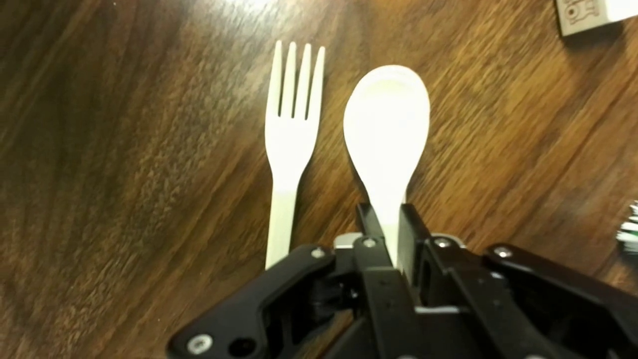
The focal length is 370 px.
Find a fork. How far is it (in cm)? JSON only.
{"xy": [291, 126], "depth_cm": 17.1}
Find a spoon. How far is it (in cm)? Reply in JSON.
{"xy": [386, 116], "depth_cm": 17.2}
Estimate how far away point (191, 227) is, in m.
0.18
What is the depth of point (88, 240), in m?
0.17
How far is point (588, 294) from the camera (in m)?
0.10
